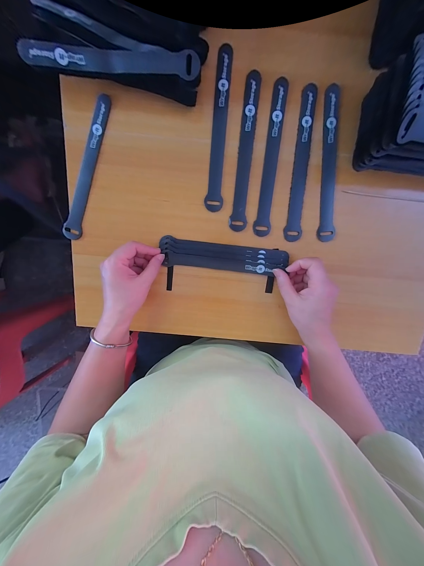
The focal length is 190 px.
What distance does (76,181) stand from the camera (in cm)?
28.1

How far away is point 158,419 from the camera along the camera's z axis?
0.170 meters

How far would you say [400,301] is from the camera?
1.048 ft

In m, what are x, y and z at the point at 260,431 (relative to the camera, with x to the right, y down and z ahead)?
(0.045, 0.136, 0.171)

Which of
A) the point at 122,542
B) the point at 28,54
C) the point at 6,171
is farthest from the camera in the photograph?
the point at 6,171

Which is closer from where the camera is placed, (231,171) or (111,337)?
(111,337)

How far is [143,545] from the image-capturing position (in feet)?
0.419

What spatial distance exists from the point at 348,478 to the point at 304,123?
40.3 cm

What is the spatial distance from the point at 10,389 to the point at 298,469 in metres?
0.882

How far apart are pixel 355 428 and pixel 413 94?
41.1cm

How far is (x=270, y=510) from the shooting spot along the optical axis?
0.141 m

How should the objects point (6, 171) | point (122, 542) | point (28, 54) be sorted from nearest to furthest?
point (122, 542) < point (28, 54) < point (6, 171)

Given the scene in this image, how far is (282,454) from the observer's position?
15.9 centimetres

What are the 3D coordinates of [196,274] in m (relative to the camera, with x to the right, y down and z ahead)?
(-0.026, -0.014, 0.304)

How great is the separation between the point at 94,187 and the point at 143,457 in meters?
0.335

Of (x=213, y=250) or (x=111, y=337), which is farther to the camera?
(x=213, y=250)

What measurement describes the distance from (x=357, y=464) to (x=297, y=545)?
7.6cm

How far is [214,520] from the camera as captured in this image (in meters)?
0.136

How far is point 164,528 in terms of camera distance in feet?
0.443

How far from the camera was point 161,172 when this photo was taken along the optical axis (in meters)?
0.279

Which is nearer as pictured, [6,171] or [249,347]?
[249,347]

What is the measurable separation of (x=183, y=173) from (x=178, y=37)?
14.1 centimetres

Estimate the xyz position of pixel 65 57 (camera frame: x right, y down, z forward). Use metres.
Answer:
(-0.177, -0.273, 0.225)
